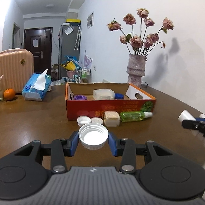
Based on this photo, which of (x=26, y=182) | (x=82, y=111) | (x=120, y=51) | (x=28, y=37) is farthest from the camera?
(x=28, y=37)

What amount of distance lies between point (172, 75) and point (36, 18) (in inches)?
200.28

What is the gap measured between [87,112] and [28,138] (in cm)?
19.4

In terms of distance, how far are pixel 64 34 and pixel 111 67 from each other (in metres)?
2.054

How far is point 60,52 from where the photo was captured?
283.3 centimetres

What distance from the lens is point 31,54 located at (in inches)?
19.86

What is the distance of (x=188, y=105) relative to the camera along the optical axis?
24.53 inches

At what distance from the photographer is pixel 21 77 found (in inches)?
19.71

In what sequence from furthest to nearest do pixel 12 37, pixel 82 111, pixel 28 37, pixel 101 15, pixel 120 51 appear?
pixel 28 37, pixel 12 37, pixel 101 15, pixel 120 51, pixel 82 111

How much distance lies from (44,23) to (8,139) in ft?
16.670

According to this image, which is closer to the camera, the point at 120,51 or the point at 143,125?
the point at 143,125

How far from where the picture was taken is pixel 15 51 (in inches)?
18.37

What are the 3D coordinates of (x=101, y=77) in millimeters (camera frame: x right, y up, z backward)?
(-6, 413, -1887)

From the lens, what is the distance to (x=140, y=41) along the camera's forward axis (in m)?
0.569

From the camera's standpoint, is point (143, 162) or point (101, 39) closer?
point (143, 162)

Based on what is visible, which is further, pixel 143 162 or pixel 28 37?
pixel 28 37

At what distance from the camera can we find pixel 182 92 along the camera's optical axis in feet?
2.215

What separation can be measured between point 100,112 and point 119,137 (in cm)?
10.5

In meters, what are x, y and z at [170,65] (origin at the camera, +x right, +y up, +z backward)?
(0.506, 0.273, -0.735)

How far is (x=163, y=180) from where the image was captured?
4.4 cm

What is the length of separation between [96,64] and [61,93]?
159.3 cm

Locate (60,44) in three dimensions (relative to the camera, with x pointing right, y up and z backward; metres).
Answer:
(-1.082, 1.557, -2.739)

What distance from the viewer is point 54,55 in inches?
168.00
